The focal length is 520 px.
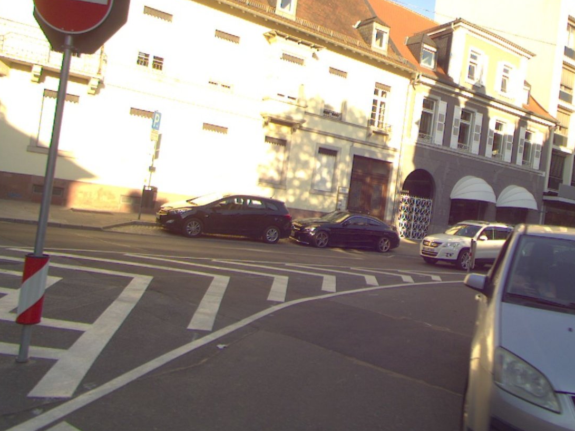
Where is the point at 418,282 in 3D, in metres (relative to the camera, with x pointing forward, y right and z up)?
(12.09, 3.11, -1.55)

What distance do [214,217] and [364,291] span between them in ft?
25.6

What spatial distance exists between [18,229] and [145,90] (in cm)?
816

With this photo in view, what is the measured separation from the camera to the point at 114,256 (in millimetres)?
10345

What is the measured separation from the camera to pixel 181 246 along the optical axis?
45.0 feet

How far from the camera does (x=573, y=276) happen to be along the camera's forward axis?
17.1ft

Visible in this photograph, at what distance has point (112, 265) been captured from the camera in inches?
363

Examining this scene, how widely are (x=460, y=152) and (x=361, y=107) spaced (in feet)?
23.3

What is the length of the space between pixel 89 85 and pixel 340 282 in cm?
1214

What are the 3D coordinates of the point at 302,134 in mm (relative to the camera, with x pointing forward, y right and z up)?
(23210, 731, 3492)

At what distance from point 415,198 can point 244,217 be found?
41.6ft

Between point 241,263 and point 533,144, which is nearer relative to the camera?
point 241,263

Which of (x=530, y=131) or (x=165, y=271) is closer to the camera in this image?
(x=165, y=271)

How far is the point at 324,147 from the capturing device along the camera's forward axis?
23.8m

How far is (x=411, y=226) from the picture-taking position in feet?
88.3

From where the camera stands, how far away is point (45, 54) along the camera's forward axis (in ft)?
60.4

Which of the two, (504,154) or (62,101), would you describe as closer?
(62,101)

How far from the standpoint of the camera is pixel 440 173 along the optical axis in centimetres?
2740

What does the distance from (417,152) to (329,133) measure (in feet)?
18.2

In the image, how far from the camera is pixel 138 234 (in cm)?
1610

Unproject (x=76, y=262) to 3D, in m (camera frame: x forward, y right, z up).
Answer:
(9.27, -3.43, -0.74)

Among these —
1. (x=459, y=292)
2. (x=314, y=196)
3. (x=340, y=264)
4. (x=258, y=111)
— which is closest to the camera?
(x=459, y=292)

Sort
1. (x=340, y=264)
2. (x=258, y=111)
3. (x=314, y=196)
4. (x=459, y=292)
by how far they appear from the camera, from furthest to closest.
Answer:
(x=314, y=196) > (x=258, y=111) > (x=340, y=264) > (x=459, y=292)
